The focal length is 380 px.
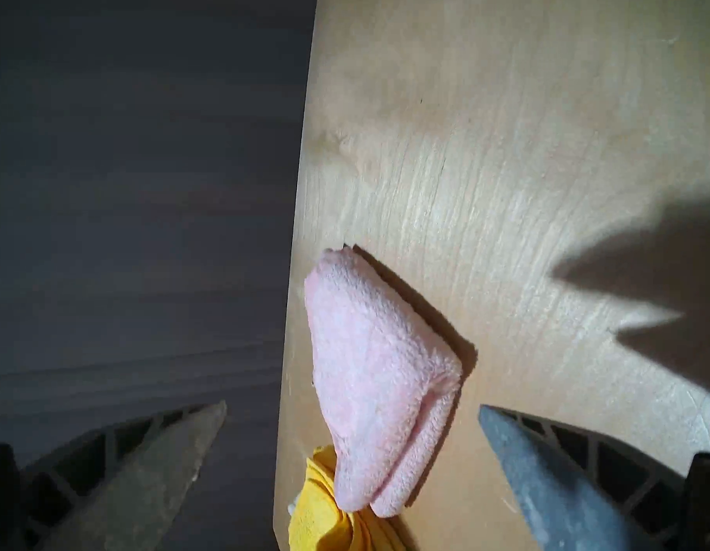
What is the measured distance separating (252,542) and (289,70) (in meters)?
2.195

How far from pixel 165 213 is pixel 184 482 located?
38.15 inches

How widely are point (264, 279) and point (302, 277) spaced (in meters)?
0.688

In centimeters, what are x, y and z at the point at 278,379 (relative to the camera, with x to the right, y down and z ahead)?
(-27.8, 37.3, 134.0)

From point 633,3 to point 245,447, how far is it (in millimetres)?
1634

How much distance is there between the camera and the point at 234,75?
0.834 metres

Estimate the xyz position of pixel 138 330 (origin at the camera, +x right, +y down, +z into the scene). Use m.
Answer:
(-0.624, 0.154, 1.037)

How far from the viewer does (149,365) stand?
1.100 metres

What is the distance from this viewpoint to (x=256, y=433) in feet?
4.688

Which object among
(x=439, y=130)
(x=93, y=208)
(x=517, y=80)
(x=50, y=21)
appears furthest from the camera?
(x=93, y=208)

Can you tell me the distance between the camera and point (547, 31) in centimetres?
15.9

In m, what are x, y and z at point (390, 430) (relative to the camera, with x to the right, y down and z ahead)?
(0.022, 0.096, 0.230)

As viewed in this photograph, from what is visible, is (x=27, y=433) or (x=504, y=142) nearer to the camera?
(x=504, y=142)

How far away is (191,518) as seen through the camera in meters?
1.541

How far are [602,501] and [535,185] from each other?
5.67 inches

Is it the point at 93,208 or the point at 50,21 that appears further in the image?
the point at 93,208

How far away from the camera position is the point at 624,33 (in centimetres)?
12.8

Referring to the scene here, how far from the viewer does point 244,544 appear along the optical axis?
183.4cm

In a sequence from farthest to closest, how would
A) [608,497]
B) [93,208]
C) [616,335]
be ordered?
[93,208]
[616,335]
[608,497]

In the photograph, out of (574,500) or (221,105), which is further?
(221,105)

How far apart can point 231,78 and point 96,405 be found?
1042 mm

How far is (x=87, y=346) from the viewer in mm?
991

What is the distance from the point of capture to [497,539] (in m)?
0.200
